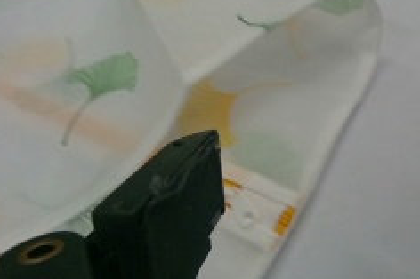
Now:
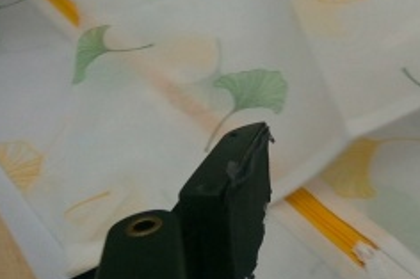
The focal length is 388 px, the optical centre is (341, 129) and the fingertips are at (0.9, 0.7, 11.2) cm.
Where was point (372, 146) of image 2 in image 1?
[229, 100]
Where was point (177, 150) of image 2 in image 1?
[31, 150]
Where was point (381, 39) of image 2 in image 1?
out of view
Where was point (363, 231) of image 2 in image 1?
[227, 176]
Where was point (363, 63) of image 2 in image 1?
[199, 19]
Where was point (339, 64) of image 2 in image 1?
[176, 26]
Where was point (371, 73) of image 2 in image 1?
[206, 26]
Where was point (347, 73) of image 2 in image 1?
[184, 31]
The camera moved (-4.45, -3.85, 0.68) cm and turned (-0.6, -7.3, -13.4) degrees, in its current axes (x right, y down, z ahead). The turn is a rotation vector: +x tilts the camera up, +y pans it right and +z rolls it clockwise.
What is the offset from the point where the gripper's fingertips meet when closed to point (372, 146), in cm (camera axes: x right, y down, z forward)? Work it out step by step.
In image 1: (229, 100)
Lens distortion: small
Without the rotation = (229, 100) rotated by (0.6, 7.3, 13.4) degrees = (290, 78)
Disparity in x = 290 − 372 = -82 px
Pixels from centre = 290 − 341 = -51 px
Depth = (focal length × move right − pixels from centre × move ahead) / disparity = (388 × (-4.45) − (-51) × 0.68) / (-82) = (-1726.6 − (-34.68)) / (-82) = -1691.92 / (-82) = 20.6 cm
Right of the camera = (x − centre x) × depth / focal length = (372 − 341) × 20.6 / 388 = 1.6 cm
Down from the camera = (y − centre y) × depth / focal length = (146 − 129) × 20.6 / 388 = 0.9 cm
Offset = (right, down, depth) − fingertips = (1.6, 0.9, 20.6) − (0.9, 0.7, 11.2) = (0.7, 0.2, 9.4) cm
Between the fingers? no
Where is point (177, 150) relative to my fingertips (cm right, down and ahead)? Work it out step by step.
In image 1: (31, 150)
Lens distortion: small
Without the rotation = (31, 150) rotated by (0.6, 7.3, 13.4) degrees = (108, 84)
Disparity in x = 108 − 177 = -69 px
Pixels from centre = 108 − 341 = -233 px
Depth = (focal length × move right − pixels from centre × move ahead) / disparity = (388 × (-4.45) − (-233) × 0.68) / (-69) = (-1726.6 − (-158.44)) / (-69) = -1568.16 / (-69) = 22.7 cm
Right of the camera = (x − centre x) × depth / focal length = (177 − 341) × 22.7 / 388 = -9.6 cm
Down from the camera = (y − centre y) × depth / focal length = (150 − 129) × 22.7 / 388 = 1.2 cm
Offset = (right, down, depth) − fingertips = (-9.6, 1.2, 22.7) − (0.9, 0.7, 11.2) = (-10.5, 0.5, 11.5) cm
Between the fingers? no
